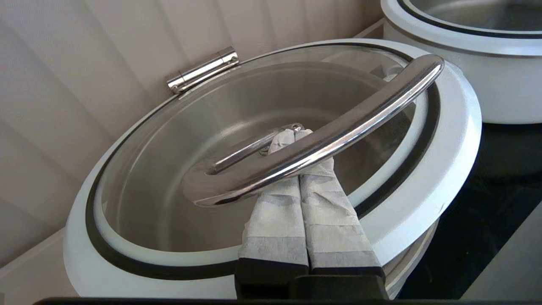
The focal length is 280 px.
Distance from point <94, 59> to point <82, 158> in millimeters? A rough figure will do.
143 mm.
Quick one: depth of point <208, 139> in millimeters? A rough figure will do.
394 mm.
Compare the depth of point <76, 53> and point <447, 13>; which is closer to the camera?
Point <76, 53>.
